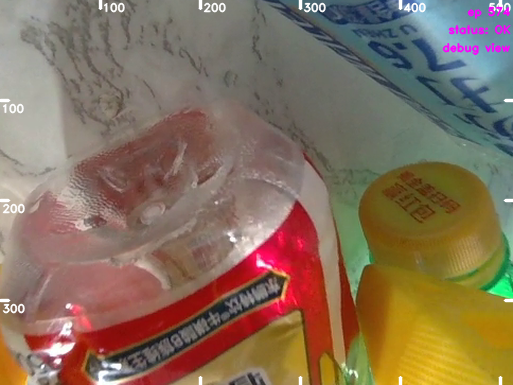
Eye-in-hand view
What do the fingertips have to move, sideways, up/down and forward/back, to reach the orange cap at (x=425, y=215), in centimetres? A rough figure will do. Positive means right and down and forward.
(5, -1, 1)

